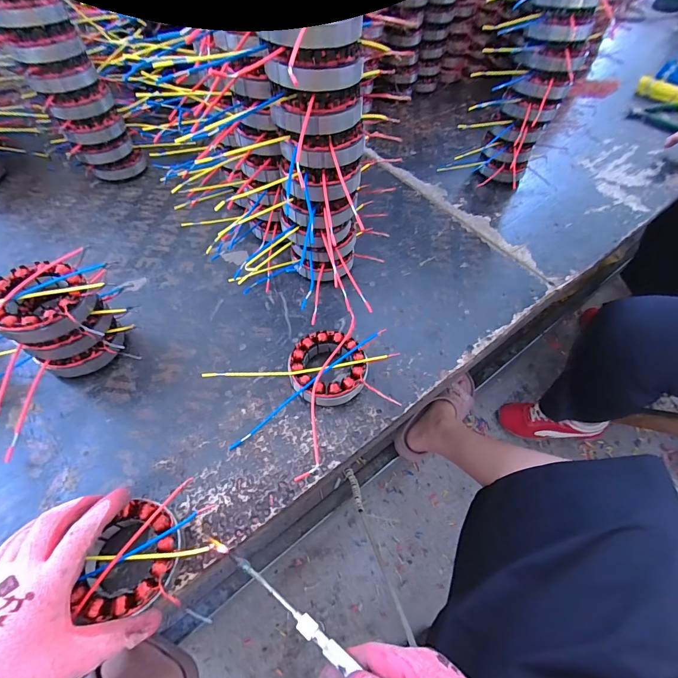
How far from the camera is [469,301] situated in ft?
1.643

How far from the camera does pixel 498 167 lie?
64.8cm

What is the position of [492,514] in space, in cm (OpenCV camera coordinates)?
(23.3, 26.8, 53.9)

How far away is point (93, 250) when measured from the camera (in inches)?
20.94

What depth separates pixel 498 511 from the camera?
0.532 meters

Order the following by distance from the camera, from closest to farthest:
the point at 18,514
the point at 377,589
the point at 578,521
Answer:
1. the point at 18,514
2. the point at 578,521
3. the point at 377,589

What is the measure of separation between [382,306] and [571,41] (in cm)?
46.0

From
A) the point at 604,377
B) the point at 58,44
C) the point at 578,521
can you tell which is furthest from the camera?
the point at 604,377

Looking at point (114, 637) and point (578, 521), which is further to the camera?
point (578, 521)

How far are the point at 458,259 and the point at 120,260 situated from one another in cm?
48.9

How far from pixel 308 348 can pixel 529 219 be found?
0.464 meters

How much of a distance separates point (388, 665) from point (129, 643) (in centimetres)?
18.7

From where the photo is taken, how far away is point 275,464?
0.365 m

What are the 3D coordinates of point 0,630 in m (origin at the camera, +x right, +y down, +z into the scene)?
(-0.203, 0.176, 0.215)

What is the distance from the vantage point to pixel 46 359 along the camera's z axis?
1.253ft

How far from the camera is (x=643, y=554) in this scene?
34.3cm

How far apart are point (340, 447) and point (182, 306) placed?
276 mm

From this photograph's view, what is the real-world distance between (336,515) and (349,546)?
0.071 m

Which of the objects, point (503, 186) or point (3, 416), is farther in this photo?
point (503, 186)

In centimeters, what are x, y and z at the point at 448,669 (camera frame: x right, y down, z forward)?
(7.5, 22.3, 23.6)

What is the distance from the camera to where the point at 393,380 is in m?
0.429

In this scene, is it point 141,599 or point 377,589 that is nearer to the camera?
point 141,599

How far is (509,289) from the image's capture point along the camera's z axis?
51.9 centimetres
